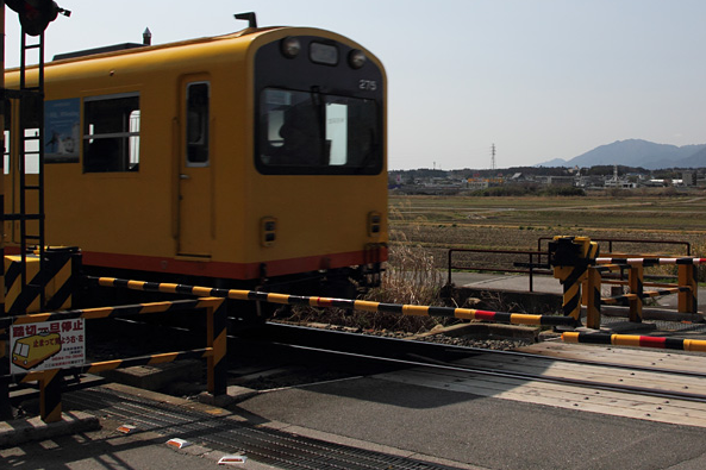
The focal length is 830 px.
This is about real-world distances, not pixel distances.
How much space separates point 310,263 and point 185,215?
1432mm

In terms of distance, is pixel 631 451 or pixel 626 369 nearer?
pixel 631 451

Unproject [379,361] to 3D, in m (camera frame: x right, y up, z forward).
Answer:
(0.27, -1.26, 8.44)

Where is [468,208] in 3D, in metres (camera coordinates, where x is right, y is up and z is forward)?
(10.21, 2.31, 73.03)

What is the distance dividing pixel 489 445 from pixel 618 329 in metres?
4.97

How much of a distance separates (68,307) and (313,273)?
11.2ft

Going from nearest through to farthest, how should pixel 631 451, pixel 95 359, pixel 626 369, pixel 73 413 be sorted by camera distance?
pixel 631 451 → pixel 73 413 → pixel 626 369 → pixel 95 359

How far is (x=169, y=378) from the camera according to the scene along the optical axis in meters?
7.90

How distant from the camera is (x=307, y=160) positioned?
9.08m

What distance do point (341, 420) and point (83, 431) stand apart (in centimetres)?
180

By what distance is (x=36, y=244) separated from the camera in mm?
9966

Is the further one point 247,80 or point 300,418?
point 247,80

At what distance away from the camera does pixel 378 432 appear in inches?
234

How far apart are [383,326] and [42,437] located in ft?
20.4

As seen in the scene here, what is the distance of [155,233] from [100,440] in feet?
11.6

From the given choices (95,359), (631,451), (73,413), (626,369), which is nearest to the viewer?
(631,451)

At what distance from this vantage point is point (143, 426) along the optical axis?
619cm

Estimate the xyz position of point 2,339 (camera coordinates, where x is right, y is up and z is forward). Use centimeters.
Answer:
(-236, -70, 586)

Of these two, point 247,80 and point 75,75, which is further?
point 75,75

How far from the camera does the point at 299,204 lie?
353 inches

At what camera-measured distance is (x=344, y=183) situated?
31.6 ft

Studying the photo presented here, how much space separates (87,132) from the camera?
9.87 m

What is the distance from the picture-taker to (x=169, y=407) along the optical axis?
22.2 ft
